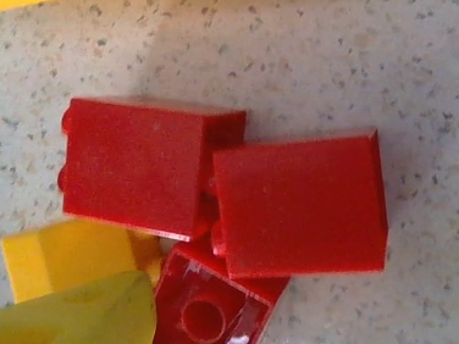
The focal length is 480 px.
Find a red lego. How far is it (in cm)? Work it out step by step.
Pixel: (136, 171)
Edge pixels: (67, 154), (210, 175)
Size in the image = sqrt((210 - 67)**2 + (175 - 154)**2) = 145 px
Actual size ~ 3.9 cm
Distance = focal length * actual size / size in the image = 480 * 3.9 / 145 = 12.9 cm
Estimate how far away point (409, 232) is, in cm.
13.8
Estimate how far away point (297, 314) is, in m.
0.147
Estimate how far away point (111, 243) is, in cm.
13.7
